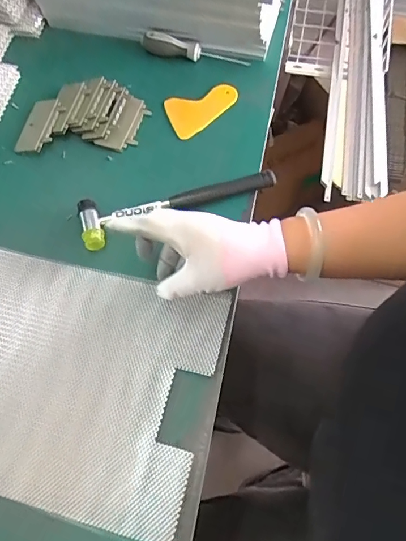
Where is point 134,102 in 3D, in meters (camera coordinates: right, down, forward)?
(-0.093, -0.229, 0.602)

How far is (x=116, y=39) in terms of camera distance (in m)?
0.647

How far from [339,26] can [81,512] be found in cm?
96.9

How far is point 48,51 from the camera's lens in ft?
2.155

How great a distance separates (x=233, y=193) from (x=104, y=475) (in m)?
0.346

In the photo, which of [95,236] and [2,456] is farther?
[95,236]

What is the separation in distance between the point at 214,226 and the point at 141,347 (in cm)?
16.2

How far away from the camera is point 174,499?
16.93 inches

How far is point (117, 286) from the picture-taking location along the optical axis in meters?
0.513

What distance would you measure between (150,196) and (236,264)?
22.4cm

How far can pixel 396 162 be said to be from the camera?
102.1 cm

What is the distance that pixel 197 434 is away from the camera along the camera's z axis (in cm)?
45.1

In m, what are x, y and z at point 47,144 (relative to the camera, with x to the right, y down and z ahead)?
(-0.206, -0.166, 0.582)

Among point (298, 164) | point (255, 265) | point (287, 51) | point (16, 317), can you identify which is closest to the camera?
point (255, 265)

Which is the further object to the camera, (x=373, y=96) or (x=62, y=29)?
(x=373, y=96)

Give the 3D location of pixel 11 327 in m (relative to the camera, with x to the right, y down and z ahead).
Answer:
(-0.218, 0.065, 0.501)

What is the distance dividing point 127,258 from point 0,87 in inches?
12.71

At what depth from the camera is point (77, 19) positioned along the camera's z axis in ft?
2.157

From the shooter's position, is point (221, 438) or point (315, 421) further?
point (221, 438)

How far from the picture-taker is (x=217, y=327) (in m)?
0.469

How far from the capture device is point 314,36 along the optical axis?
95.3cm

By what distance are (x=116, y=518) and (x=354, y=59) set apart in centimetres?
87.2

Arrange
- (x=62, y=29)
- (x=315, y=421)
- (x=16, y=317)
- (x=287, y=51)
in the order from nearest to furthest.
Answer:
(x=16, y=317)
(x=315, y=421)
(x=62, y=29)
(x=287, y=51)
